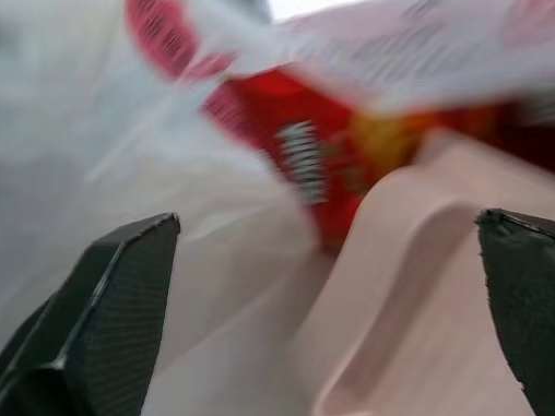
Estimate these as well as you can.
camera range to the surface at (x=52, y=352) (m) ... 0.059
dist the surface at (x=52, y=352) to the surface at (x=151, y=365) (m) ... 0.028
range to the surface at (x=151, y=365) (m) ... 0.084
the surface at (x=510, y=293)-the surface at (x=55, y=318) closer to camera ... surface at (x=55, y=318)
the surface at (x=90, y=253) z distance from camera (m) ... 0.076
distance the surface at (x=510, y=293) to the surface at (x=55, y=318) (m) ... 0.082
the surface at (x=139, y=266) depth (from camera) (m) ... 0.080
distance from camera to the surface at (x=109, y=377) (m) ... 0.067
